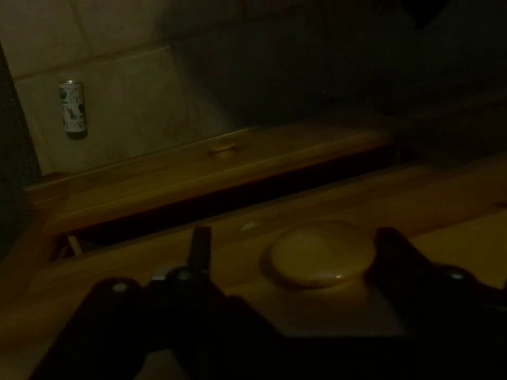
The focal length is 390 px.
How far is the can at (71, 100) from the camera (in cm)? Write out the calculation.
Actual size: about 10.5 cm
Opposite edges: (69, 79), (76, 137)
Size in the image = sqrt((76 - 69)^2 + (137 - 79)^2) = 58 px
Depth = focal length * actual size / size in the image = 390 * 10.5 / 58 = 70.6 cm
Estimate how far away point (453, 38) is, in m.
0.764
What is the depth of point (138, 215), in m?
0.545
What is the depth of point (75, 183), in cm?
64.7
